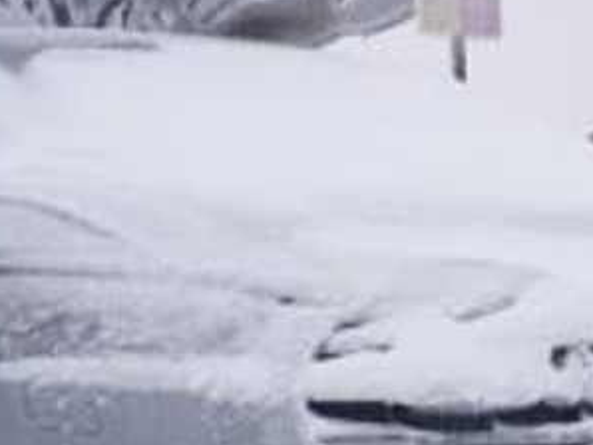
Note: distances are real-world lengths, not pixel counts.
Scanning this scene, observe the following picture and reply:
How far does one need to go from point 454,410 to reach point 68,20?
1502 centimetres

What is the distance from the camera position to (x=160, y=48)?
4.68 meters

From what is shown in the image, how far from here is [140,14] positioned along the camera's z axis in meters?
18.0

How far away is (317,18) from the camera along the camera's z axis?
20406 mm

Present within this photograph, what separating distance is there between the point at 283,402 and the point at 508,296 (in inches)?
18.0

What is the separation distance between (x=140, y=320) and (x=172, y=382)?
0.13 m

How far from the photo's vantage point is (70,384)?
2958 millimetres

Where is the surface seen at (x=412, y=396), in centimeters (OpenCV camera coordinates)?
(19, 28, 288)

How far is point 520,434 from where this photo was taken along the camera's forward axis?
116 inches

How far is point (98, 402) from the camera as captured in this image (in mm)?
2936

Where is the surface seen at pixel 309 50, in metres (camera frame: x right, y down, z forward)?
(0.04, -0.48, 5.00)

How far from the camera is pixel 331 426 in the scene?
2.87 meters

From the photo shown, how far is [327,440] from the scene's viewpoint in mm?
2860

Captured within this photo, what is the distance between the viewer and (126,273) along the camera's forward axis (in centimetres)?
303

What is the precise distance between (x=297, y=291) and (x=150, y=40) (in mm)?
1926

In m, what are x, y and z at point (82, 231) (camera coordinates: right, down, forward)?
(-0.36, 0.02, 3.10)

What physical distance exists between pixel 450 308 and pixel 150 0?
15653 millimetres

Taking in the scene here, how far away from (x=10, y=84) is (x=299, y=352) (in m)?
1.55
